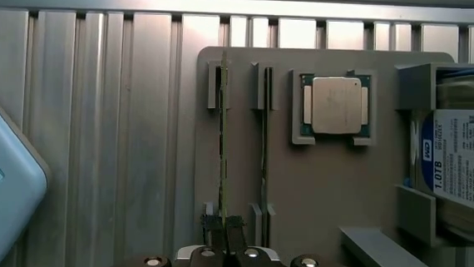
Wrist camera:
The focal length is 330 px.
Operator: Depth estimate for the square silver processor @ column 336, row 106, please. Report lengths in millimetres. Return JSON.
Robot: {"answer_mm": 244}
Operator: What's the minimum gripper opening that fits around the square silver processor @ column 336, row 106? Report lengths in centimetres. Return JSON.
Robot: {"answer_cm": 4.3}
